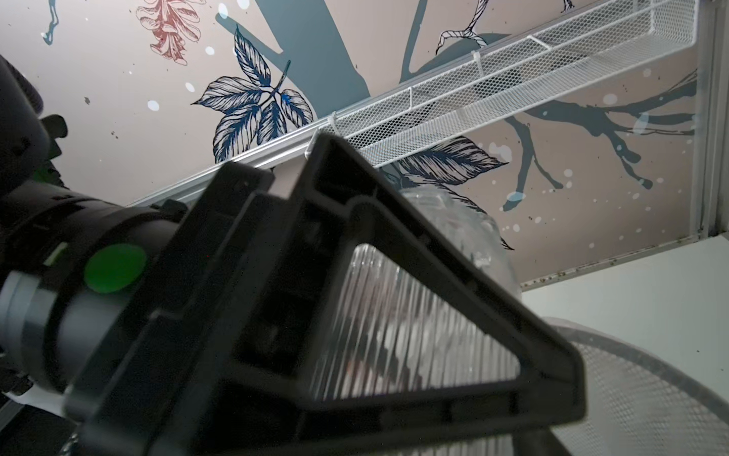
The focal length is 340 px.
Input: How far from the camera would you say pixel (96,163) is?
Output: 24.2 inches.
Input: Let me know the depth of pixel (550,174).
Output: 21.1 inches.
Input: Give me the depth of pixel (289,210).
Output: 2.6 inches.
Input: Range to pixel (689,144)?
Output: 19.0 inches.
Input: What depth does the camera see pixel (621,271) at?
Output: 20.4 inches.
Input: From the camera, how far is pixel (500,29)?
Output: 17.5 inches.
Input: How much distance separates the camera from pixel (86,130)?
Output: 23.1 inches.
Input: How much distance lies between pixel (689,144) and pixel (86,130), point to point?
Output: 37.4 inches.
